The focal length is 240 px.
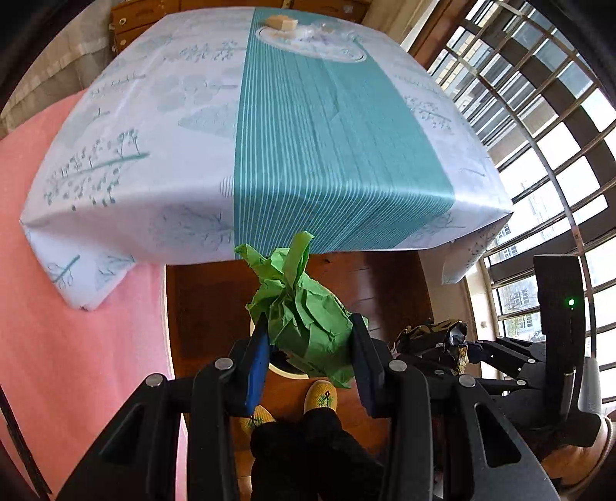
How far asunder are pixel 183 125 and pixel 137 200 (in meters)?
0.081

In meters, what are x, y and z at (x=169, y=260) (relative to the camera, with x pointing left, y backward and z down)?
(0.160, -0.243, 0.000)

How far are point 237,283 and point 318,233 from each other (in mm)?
593

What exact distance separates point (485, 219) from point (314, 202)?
11.21 inches

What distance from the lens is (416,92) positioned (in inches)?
11.90

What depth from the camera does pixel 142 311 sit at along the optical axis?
296 millimetres

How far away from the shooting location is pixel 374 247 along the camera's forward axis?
1.058 ft

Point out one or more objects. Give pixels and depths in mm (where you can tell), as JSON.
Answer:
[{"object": "pale block", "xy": [283, 23]}, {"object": "worktop", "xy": [277, 127], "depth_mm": 188}, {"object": "crumpled green paper wad", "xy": [308, 320], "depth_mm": 103}]

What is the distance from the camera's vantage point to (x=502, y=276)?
0.615 meters

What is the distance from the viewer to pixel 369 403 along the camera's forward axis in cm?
6.7

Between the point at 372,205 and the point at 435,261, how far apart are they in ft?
2.447

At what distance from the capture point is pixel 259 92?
20.0cm

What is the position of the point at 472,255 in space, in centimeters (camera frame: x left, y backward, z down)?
(-32.4, -38.1, -1.0)

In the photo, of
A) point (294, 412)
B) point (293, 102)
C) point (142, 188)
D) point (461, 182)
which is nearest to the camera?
point (142, 188)

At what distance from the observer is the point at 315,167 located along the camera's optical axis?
183 millimetres

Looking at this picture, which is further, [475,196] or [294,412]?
[294,412]

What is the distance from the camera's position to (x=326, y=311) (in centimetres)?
10.8

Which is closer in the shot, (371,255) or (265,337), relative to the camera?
(265,337)
